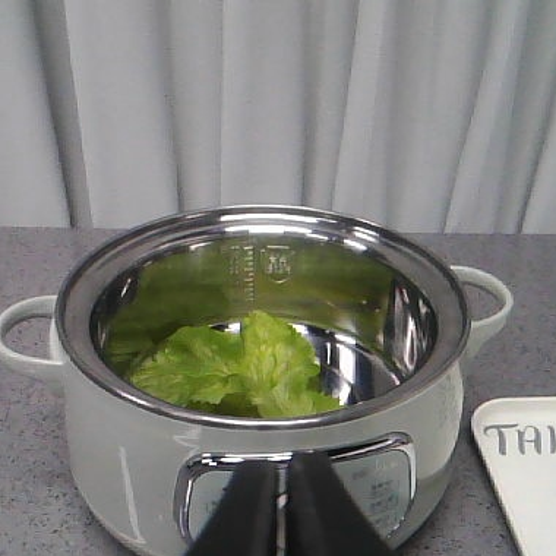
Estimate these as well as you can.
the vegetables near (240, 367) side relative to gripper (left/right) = left
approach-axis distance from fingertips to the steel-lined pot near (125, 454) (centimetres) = 21.0
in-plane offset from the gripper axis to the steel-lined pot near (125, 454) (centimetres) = 7.1 left; 12.1 down
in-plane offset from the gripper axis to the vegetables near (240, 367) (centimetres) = 1.7 left; 13.2 down
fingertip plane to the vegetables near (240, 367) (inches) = 13.0
